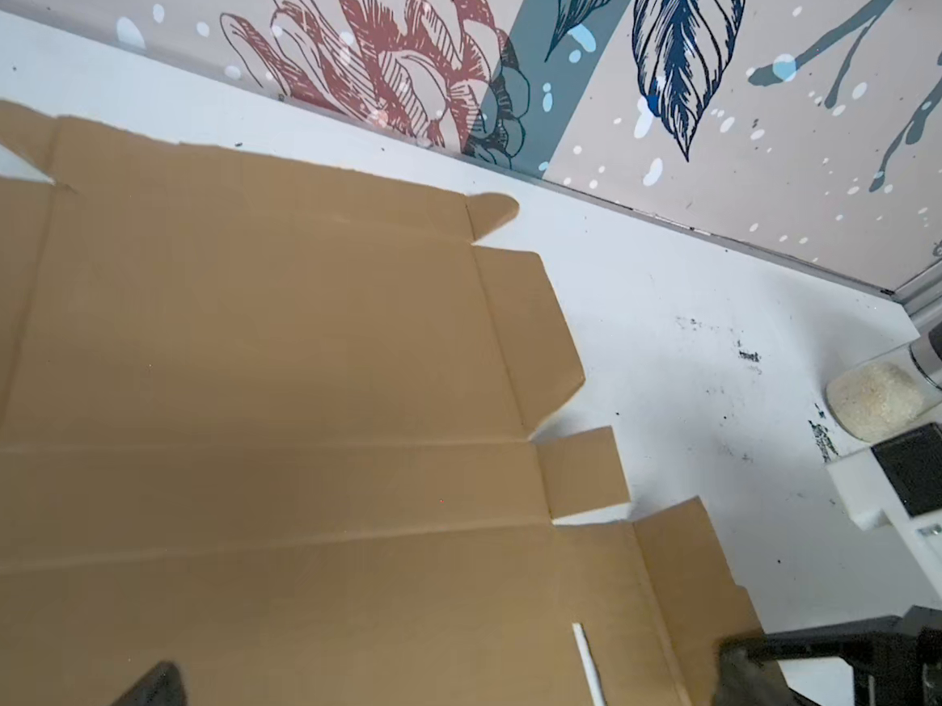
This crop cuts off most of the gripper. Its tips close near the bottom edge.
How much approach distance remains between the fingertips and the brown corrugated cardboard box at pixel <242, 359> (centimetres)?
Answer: 21.4 cm
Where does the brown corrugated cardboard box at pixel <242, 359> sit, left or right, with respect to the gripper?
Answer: left
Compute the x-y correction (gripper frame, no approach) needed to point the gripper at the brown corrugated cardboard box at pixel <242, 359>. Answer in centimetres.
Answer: left 11.0 cm, down 4.1 cm
